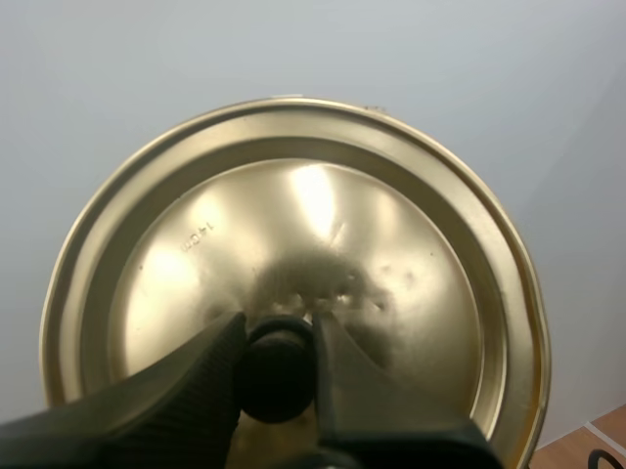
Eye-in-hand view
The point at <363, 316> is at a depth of 14 cm.
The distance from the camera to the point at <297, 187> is 14 cm.
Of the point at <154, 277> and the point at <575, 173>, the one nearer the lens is the point at <154, 277>.
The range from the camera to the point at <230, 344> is 11 cm.
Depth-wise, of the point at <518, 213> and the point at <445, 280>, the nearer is the point at <445, 280>.
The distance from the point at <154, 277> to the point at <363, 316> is 8 cm.
